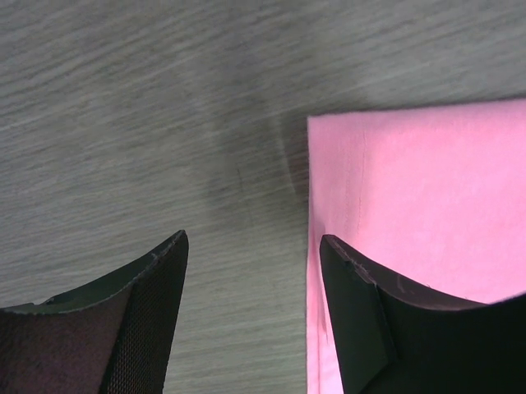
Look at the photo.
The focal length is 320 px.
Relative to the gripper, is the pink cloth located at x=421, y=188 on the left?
No.
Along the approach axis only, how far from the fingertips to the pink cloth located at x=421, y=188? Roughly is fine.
About 2 centimetres.
